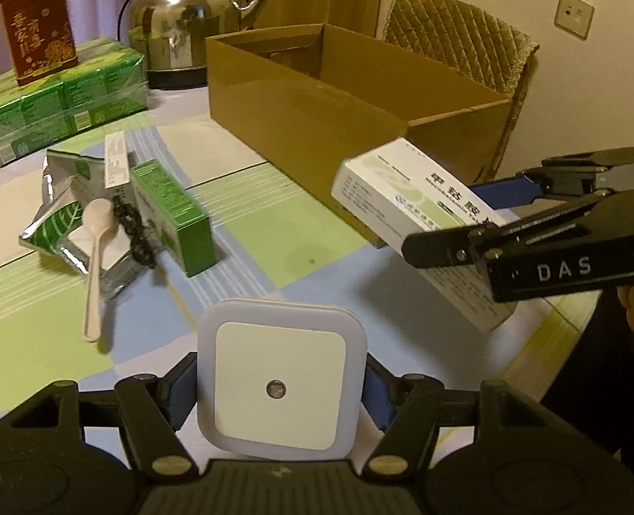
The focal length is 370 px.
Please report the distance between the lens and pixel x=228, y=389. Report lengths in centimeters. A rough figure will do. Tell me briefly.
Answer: From the viewpoint of this photo, pixel x=228, y=389 is 12 cm away.
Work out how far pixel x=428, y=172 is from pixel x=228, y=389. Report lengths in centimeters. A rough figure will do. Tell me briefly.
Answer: The real-world distance between pixel x=428, y=172 and pixel x=228, y=389 is approximately 17 cm.
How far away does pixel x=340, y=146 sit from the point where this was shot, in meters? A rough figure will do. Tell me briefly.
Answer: From where the picture was taken, pixel x=340, y=146 is about 0.33 m away.
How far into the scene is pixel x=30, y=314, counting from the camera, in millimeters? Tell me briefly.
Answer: The distance between the lens and pixel x=30, y=314 is 254 mm.
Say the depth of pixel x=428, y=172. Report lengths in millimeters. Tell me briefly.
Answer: The camera sees pixel x=428, y=172 at a depth of 223 mm.
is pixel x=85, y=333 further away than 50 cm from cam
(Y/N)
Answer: N.
